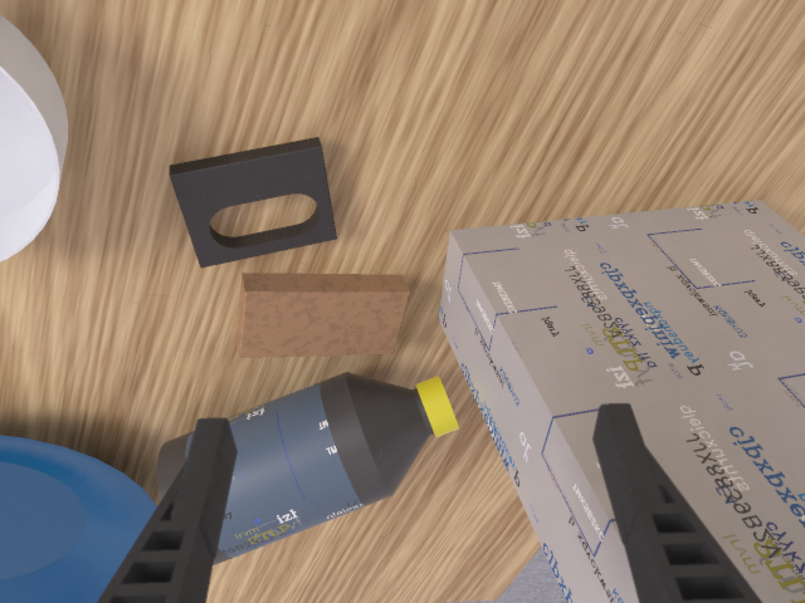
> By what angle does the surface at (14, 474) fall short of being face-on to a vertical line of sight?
0 deg
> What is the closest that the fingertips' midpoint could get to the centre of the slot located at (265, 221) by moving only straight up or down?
5.6 cm
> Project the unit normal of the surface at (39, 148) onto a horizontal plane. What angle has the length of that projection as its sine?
0 deg
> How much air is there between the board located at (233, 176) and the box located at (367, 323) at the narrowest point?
1.3 cm
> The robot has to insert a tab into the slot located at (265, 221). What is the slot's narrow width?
2.1 cm
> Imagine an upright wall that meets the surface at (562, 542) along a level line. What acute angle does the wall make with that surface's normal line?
90 deg
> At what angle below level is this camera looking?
47 deg
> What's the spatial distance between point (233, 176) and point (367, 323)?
10.1 cm
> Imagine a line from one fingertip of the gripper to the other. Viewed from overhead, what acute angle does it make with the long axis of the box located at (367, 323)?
14 deg
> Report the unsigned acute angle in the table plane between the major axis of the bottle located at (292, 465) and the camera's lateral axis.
15 deg
